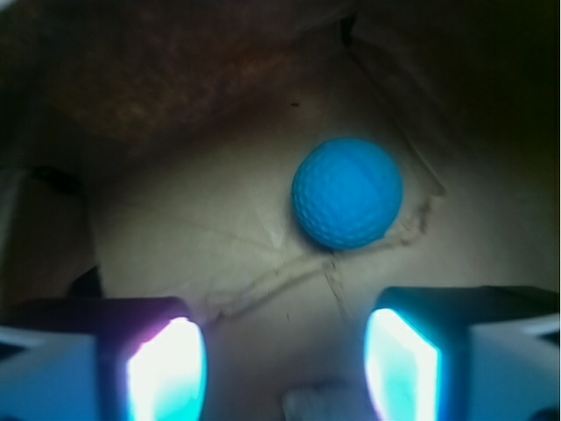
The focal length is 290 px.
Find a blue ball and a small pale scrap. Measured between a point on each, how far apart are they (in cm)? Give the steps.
Blue ball: pixel (346, 192), depth ~ 10.5 cm
Small pale scrap: pixel (327, 405), depth ~ 11.6 cm
Gap in the image plane ~ 8.7 cm
Depth gap = 11.6 - 10.5 = 1.1 cm
Distance = sqrt(gap in the image plane**2 + depth gap**2) = sqrt(8.7**2 + 1.1**2) = 8.8 cm
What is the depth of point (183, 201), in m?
0.137
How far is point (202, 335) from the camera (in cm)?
12.6
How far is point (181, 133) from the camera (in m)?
0.144
